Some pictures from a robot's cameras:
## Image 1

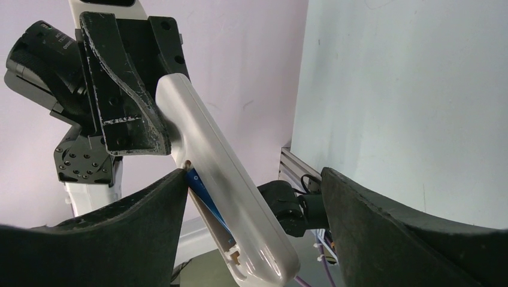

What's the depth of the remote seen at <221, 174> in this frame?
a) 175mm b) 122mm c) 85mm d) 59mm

b

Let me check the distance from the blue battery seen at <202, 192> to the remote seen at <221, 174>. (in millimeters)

19mm

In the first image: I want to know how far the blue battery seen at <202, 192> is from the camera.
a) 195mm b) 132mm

b

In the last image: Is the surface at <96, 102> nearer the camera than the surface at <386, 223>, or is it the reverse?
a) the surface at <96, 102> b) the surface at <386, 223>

b

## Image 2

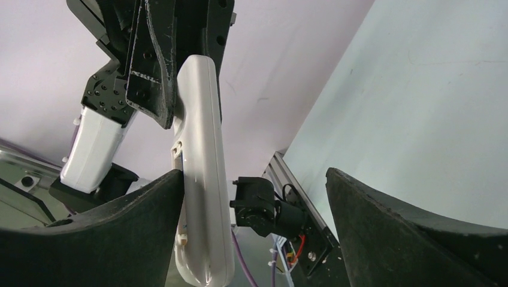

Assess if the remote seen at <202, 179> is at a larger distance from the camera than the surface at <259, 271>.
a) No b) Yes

a

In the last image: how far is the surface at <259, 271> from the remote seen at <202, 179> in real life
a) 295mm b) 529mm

b

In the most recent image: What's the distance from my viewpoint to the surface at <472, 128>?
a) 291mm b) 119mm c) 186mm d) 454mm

a

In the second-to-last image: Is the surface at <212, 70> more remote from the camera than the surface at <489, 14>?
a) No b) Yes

b

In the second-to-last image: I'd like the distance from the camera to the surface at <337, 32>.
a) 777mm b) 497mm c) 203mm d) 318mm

b

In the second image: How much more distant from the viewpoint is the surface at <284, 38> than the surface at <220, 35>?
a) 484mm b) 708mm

a

